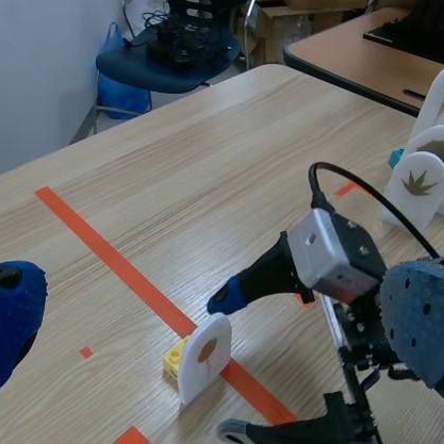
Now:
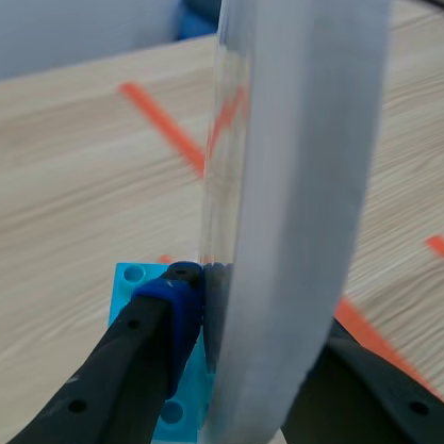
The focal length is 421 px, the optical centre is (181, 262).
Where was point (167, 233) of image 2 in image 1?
[87, 325]
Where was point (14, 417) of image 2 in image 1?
out of view
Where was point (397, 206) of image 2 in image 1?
hidden
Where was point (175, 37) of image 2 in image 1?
[98, 91]
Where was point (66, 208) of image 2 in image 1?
hidden
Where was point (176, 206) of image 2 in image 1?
[92, 299]
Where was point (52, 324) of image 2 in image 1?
[0, 423]
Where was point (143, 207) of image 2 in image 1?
[65, 305]
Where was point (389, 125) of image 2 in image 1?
[265, 190]
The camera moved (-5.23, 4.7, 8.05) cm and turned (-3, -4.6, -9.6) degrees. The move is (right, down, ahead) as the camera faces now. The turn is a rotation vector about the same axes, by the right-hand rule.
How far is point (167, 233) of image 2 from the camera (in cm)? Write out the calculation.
Same point in image 1: (87, 325)
Lens distortion: small
With the camera's turn undone = (87, 325) rotated by (3, 4.6, 9.6) degrees = (115, 289)
Disparity in y = 289 − 233 = 56 px
Pixels from centre = 289 − 262 = 27 px
Depth = (focal length × move down − pixels from centre × move ahead) ÷ disparity = (421 × 4.7 − 27 × 8.05) ÷ 56 = (1978.7 − 217.35) ÷ 56 = 1761.35 ÷ 56 = 31.5 cm
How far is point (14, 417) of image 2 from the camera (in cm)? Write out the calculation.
Same point in image 1: out of view, so can't triangulate
Depth by eye ≈ 22.7 cm
